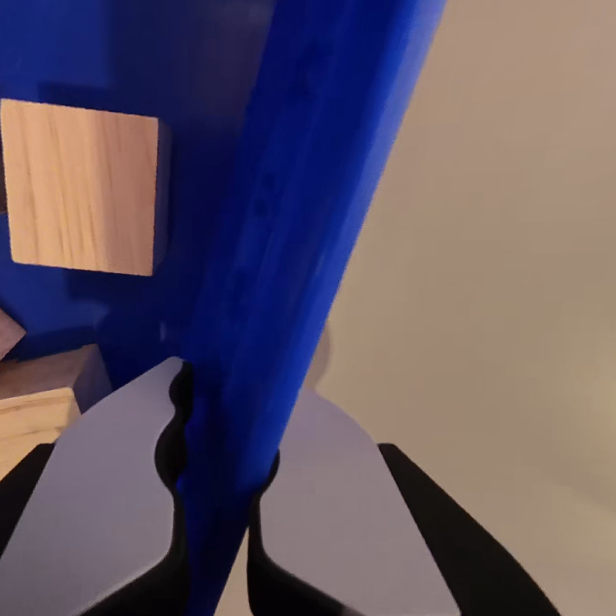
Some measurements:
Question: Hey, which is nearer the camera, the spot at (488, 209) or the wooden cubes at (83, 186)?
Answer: the wooden cubes at (83, 186)

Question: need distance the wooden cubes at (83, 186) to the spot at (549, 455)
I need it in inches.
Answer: 8.5 inches

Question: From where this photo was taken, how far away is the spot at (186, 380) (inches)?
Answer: 4.7 inches

